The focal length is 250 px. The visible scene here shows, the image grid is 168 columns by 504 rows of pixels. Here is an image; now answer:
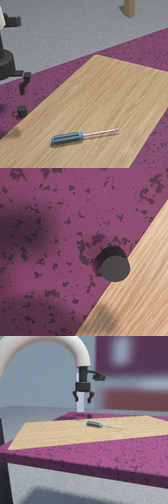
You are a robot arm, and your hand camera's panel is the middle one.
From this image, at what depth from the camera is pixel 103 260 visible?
0.642 feet

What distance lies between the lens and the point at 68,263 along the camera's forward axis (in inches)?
8.67

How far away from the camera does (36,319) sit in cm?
24.4

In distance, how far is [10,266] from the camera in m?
0.222

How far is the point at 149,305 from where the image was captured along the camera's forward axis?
236 millimetres

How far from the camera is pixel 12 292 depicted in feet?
0.762

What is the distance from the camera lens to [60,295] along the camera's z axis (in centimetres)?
23.3

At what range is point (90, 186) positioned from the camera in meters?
0.195

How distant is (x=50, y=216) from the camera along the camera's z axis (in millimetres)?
204
